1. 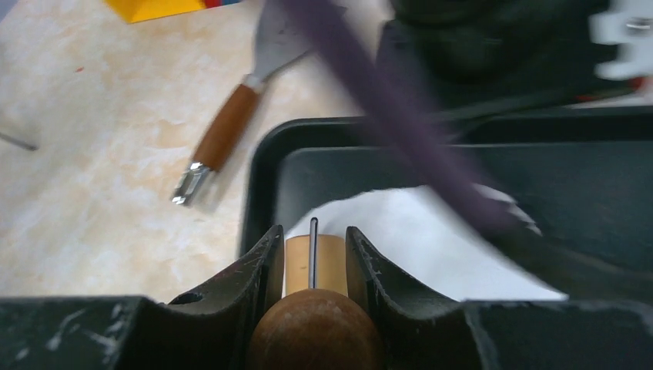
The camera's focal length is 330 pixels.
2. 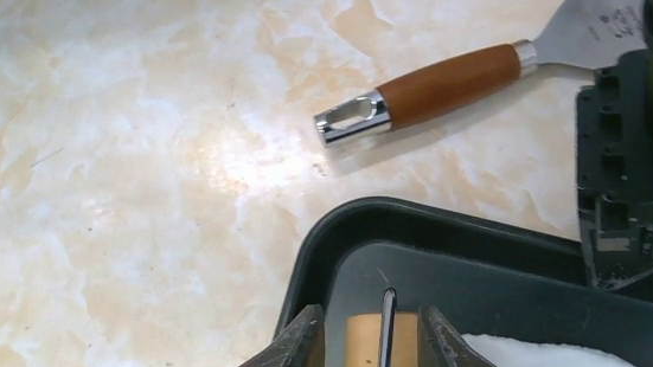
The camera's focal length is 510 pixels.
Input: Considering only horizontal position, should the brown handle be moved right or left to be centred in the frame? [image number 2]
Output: Left.
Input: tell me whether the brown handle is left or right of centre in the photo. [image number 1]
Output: Left.
